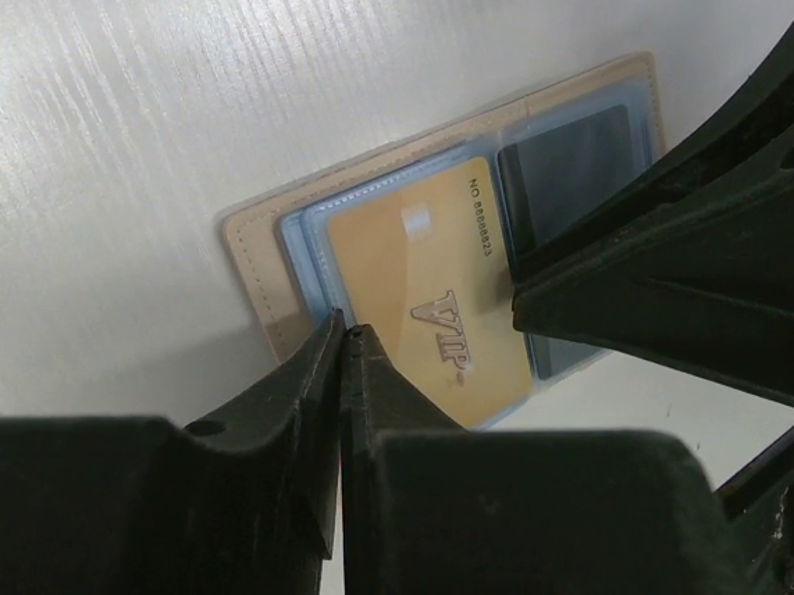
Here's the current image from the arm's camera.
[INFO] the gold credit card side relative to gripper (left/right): Right.
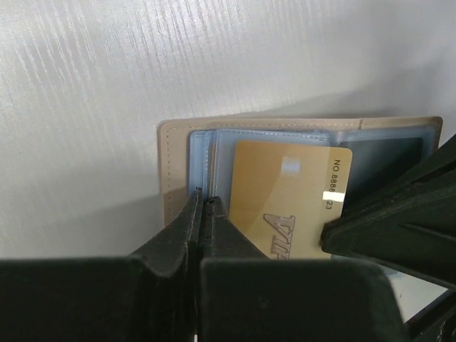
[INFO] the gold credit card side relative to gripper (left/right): Right.
